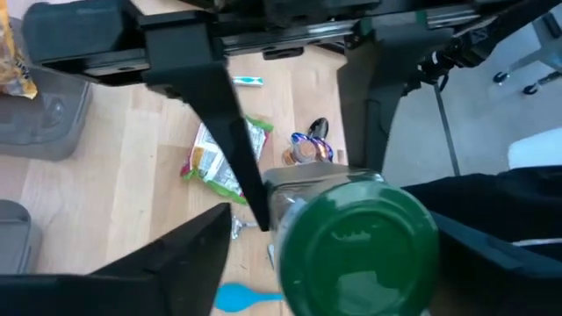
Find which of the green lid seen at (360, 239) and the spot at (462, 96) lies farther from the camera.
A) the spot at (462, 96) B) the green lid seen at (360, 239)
A
